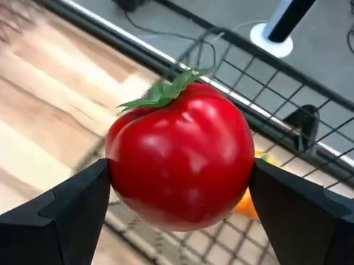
Prompt: What planar move lines the claw up with the red tomato near (181, 154), no forward motion? Use cm.
Response: left: 0, then up: 2

